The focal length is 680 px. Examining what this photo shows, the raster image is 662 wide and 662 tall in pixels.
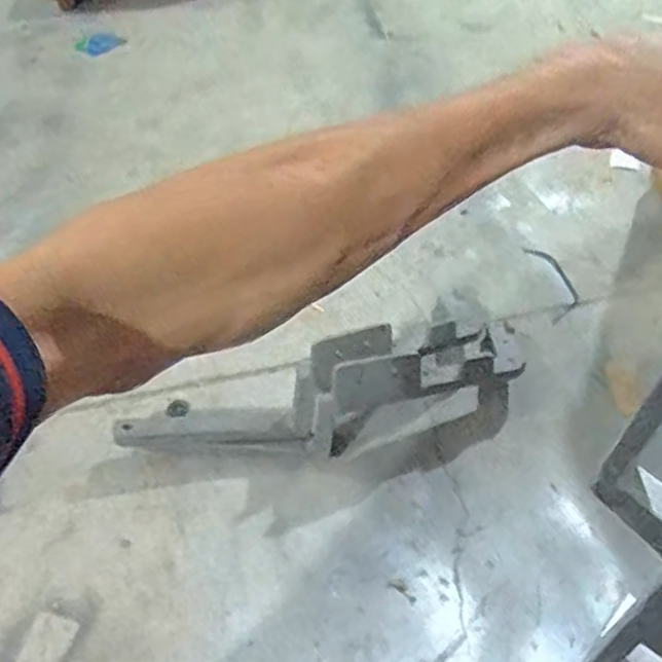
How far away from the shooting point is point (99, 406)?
2.805 feet

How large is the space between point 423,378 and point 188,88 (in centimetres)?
85.4

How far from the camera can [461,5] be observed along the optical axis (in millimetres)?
1524

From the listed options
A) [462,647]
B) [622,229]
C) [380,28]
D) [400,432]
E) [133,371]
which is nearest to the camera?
[133,371]

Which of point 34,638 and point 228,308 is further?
point 34,638

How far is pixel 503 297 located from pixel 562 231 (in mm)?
179

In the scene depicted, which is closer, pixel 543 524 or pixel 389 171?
pixel 389 171

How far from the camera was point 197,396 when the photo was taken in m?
0.880

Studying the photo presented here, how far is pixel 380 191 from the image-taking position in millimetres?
299

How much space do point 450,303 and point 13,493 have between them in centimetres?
61.2

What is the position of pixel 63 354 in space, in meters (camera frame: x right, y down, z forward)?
(-0.106, 0.009, 0.267)

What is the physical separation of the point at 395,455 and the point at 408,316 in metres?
0.235

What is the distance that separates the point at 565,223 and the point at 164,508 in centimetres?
74.0

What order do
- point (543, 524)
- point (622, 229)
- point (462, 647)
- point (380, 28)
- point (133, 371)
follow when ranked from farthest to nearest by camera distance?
point (380, 28)
point (622, 229)
point (543, 524)
point (462, 647)
point (133, 371)

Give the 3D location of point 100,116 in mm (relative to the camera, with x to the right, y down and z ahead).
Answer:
(-437, -406, 1278)

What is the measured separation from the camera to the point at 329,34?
1624 millimetres

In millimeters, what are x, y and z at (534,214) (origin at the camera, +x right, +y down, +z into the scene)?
(326, -187, 1085)

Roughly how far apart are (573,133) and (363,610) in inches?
20.84

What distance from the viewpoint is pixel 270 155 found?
29.0cm

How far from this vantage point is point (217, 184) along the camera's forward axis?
285 mm

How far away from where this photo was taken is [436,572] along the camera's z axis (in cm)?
71.5

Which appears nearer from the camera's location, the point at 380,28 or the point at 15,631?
the point at 15,631

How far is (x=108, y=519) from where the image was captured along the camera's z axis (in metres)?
0.750
